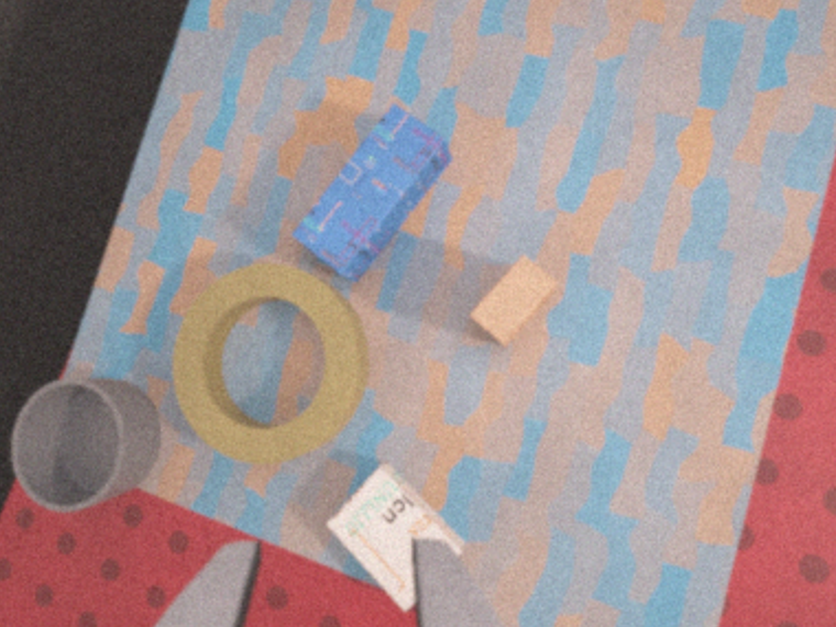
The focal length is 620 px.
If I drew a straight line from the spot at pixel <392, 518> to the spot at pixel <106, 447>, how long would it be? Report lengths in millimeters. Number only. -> 191
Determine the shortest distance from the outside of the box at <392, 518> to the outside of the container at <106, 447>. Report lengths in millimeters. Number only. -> 120
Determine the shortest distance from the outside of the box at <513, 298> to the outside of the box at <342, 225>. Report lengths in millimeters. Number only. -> 71
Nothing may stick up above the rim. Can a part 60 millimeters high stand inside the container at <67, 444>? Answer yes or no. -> no
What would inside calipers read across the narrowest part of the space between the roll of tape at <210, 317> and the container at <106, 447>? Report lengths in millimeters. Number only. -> 29
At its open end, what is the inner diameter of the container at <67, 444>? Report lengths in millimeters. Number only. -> 69
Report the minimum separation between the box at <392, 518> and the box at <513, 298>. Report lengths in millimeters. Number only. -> 95
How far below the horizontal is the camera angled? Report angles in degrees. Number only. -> 79
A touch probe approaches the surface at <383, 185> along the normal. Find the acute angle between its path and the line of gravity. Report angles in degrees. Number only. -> 0
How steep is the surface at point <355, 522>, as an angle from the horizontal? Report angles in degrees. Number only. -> 0
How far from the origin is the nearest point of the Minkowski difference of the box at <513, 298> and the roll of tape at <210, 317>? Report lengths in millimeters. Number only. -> 66
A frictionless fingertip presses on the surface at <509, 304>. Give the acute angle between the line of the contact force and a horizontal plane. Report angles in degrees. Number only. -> 90
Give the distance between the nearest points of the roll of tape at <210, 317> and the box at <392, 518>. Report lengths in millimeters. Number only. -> 31
